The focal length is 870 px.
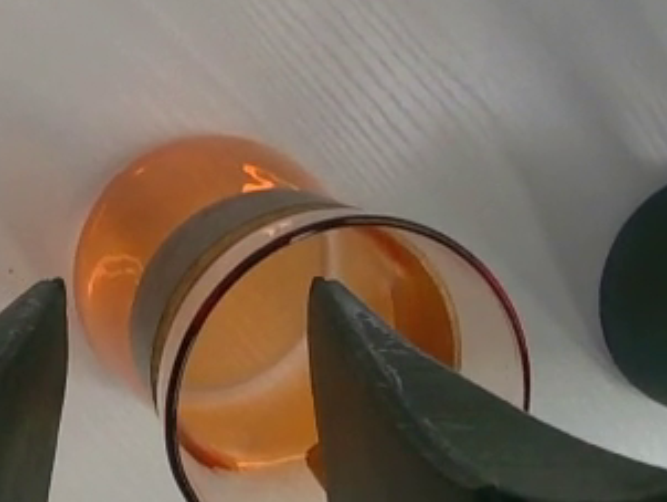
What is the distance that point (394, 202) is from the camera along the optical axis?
0.302 meters

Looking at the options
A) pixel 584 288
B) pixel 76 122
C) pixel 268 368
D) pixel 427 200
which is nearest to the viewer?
pixel 76 122

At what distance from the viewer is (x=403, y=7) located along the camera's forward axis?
290mm

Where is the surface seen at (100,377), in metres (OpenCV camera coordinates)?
(-0.076, 0.041, 0.277)

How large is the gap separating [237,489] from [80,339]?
11.9 centimetres

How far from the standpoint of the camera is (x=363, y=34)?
0.287m

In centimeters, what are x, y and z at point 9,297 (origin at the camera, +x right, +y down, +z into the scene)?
(-10.2, 1.5, 26.2)

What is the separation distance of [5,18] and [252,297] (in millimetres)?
115

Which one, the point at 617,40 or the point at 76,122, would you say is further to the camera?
the point at 617,40

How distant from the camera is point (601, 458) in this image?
0.081m

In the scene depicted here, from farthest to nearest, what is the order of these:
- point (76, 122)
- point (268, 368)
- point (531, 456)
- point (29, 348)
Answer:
point (268, 368) → point (76, 122) → point (29, 348) → point (531, 456)

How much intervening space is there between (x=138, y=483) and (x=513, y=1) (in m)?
0.208

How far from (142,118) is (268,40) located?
1.89 inches

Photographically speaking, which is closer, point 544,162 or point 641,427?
point 544,162

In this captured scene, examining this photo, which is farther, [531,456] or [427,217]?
[427,217]

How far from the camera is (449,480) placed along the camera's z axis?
0.073 meters

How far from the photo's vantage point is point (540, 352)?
332 mm

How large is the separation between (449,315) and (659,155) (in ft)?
0.607

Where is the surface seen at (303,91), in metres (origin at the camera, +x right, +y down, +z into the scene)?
(-0.010, -0.052, 0.284)

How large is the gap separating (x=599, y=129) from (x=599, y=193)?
2.3cm

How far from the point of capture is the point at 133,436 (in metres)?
0.284

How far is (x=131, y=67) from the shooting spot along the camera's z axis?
26.3cm

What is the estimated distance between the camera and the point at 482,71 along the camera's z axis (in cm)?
30.4
